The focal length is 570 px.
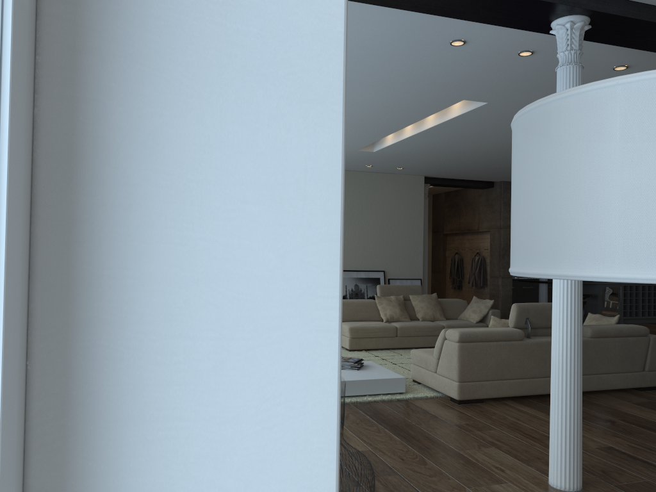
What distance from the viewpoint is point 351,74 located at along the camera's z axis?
500 centimetres

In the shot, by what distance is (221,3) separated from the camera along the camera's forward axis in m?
0.62

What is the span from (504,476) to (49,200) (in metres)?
3.72

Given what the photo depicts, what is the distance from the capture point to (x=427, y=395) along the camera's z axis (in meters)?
5.67

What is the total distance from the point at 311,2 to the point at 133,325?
408 millimetres

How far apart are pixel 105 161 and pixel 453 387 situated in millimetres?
5292

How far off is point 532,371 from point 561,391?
7.52ft

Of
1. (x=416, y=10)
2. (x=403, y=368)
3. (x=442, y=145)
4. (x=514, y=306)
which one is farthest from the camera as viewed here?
(x=442, y=145)

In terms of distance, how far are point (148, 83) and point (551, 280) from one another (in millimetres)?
13050

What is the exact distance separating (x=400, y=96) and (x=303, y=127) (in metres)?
5.24

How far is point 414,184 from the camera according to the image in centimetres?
1100

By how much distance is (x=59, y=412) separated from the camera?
56 centimetres

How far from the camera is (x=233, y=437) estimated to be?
62cm

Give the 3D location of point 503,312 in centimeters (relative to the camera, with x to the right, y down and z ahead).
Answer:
(359, 135, 1160)

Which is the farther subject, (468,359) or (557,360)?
(468,359)

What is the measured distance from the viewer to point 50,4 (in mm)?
565

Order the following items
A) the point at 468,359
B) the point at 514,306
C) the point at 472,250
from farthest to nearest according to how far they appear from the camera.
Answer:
1. the point at 472,250
2. the point at 514,306
3. the point at 468,359

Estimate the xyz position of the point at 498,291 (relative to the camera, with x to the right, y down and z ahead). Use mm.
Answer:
(3504, 940, 11660)

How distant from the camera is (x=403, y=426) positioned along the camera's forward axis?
4.69 metres

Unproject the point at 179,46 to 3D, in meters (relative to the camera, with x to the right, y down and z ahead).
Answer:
(-0.16, -0.21, 0.60)

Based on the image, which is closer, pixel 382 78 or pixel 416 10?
pixel 416 10

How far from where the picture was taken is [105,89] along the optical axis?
58 cm

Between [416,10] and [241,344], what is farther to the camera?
[416,10]
